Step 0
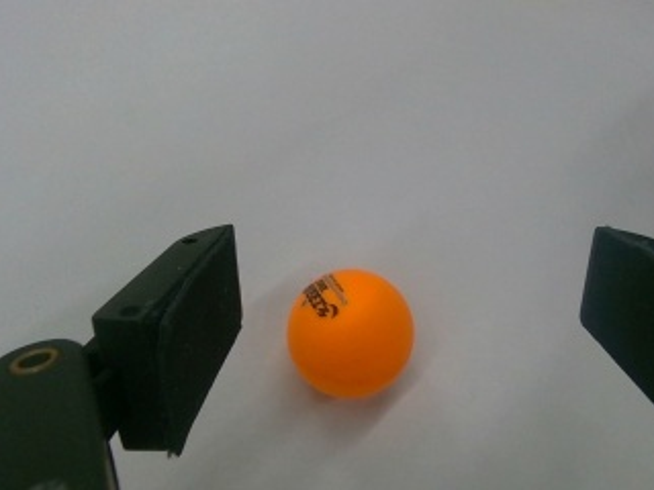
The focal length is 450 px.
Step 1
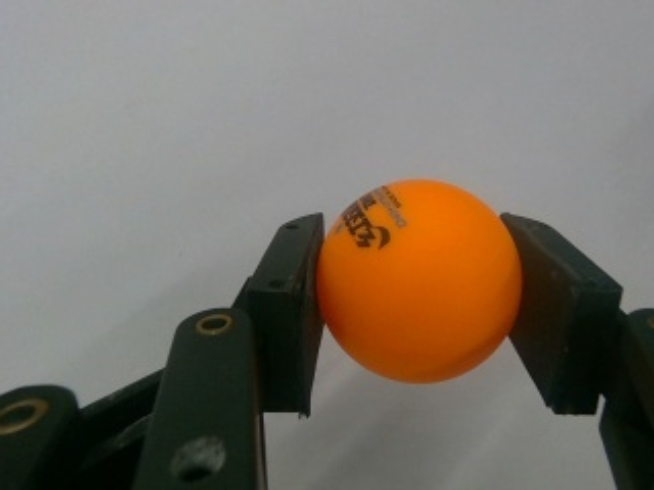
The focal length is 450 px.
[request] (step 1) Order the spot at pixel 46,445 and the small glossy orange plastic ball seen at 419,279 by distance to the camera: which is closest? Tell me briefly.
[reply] The spot at pixel 46,445 is in front.
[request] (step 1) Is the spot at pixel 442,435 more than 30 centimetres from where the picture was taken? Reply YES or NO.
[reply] NO
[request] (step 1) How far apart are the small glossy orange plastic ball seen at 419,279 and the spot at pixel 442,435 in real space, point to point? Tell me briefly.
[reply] Just about 8.5 centimetres.
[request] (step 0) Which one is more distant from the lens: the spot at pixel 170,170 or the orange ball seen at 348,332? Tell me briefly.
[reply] That's the spot at pixel 170,170.
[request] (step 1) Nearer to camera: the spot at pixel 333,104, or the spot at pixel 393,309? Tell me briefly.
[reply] Closer: the spot at pixel 393,309
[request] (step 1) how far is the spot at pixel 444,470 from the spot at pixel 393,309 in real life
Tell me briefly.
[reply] I get 8.4 centimetres.
